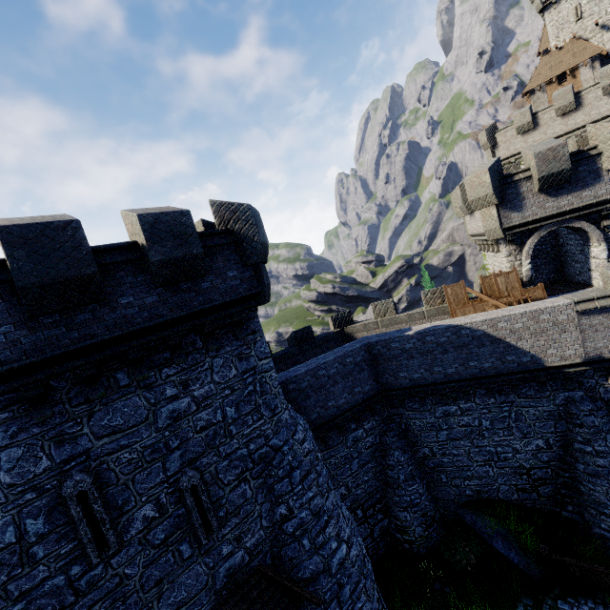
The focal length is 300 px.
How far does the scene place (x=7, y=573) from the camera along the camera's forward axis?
6035mm

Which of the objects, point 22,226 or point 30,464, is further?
point 30,464

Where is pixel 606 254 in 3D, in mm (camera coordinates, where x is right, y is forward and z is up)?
(14782, 14945, 2452)

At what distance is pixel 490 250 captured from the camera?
18062 mm

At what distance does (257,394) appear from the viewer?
32.9ft

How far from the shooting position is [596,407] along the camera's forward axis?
12.7 m

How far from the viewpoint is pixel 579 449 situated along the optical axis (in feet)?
42.5

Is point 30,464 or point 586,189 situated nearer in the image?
point 30,464

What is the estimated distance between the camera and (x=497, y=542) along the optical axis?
13695mm

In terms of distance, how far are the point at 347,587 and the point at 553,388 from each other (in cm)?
1148

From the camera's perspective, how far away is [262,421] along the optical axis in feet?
32.9

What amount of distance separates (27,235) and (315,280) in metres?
69.4

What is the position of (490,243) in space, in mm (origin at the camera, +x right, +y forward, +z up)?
(10314, 16969, 3420)

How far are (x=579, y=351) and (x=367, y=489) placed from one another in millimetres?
11164

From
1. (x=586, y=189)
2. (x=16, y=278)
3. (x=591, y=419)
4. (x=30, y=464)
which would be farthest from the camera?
(x=586, y=189)

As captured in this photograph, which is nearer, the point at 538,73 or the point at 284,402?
the point at 284,402

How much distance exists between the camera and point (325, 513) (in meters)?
10.5

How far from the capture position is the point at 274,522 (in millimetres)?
9883

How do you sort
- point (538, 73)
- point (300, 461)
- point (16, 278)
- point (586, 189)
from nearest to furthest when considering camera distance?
point (16, 278) < point (300, 461) < point (586, 189) < point (538, 73)

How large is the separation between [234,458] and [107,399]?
404 cm

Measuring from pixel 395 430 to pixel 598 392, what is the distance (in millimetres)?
8630

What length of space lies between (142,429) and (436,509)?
586 inches

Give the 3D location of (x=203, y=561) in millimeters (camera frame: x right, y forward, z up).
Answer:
(-2790, 8383, -7060)
